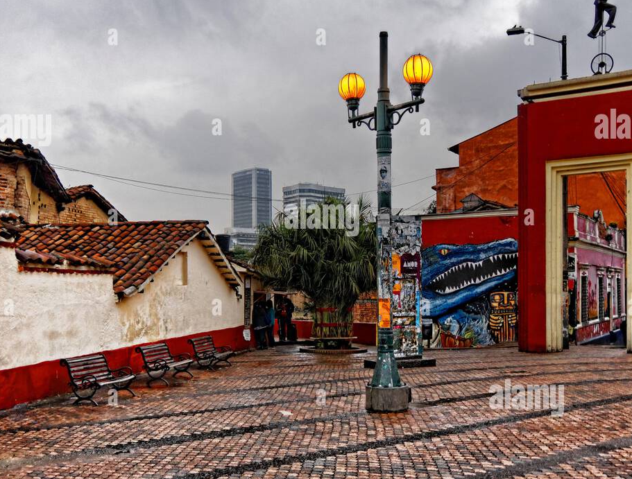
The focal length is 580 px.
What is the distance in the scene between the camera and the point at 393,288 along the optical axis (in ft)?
43.6

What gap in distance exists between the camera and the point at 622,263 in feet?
98.4

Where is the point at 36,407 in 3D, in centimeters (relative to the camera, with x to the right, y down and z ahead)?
(-462, 278, 959)

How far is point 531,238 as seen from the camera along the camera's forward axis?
1733 centimetres

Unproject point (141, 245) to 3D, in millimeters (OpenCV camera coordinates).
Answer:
(-4620, 171, 15470)

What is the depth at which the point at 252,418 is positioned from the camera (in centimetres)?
857

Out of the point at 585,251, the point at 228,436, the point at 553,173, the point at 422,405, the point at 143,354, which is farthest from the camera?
the point at 585,251

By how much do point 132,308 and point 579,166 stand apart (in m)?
13.1

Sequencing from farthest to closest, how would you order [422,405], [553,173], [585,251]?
[585,251] → [553,173] → [422,405]

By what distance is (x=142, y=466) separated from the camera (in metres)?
6.26

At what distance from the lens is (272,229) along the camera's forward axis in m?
21.0

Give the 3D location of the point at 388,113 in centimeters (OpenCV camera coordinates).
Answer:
(119, -206, 953)

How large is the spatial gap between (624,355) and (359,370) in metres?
7.32

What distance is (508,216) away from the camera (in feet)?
71.4

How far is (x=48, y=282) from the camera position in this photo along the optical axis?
1055 centimetres

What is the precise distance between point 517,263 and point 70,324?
14279 millimetres

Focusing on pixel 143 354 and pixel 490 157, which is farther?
pixel 490 157

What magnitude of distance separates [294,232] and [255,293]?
10.1 feet

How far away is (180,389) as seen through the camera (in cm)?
1136

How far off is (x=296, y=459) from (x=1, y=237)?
6.02 m

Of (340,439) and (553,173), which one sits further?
(553,173)

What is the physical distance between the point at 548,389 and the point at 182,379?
24.9ft

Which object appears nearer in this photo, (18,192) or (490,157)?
(18,192)
